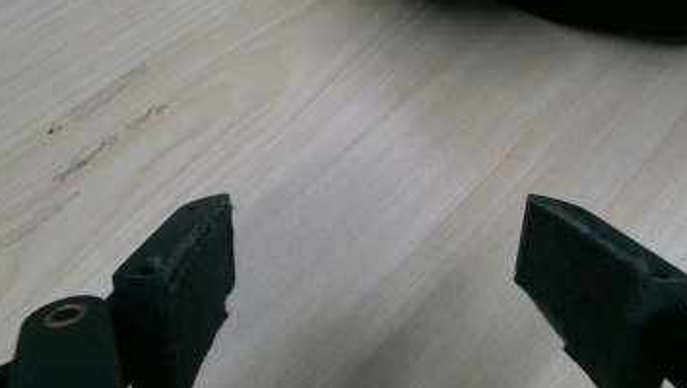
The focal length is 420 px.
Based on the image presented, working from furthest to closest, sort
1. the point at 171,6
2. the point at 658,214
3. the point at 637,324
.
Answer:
the point at 171,6, the point at 658,214, the point at 637,324

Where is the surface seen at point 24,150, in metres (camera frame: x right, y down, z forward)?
(-0.139, -0.019, 0.181)

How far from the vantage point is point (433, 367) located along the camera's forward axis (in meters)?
0.13

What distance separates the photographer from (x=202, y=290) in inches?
3.15

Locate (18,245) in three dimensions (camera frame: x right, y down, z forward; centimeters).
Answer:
(-12.7, 2.0, 16.2)

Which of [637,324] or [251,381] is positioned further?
[251,381]

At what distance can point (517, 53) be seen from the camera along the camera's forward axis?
0.612 ft

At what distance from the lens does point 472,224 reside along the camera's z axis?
0.15 m

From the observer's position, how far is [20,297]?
15.3cm

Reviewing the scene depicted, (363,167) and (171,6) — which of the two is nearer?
(363,167)

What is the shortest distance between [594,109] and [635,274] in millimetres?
126

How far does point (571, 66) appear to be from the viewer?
7.13 inches

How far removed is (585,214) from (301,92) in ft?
0.42

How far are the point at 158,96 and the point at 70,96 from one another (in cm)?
4.3

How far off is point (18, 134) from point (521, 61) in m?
0.23

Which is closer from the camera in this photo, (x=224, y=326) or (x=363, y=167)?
(x=224, y=326)

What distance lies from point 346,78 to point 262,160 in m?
0.05

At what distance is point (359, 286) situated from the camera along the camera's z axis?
147 mm

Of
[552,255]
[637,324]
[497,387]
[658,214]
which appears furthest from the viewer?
[658,214]

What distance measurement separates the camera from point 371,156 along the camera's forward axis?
169 mm

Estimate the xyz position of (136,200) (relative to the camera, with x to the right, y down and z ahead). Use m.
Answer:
(-0.082, 0.003, 0.167)

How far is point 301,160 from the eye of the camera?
0.17 metres

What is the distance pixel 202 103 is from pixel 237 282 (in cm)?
8.4
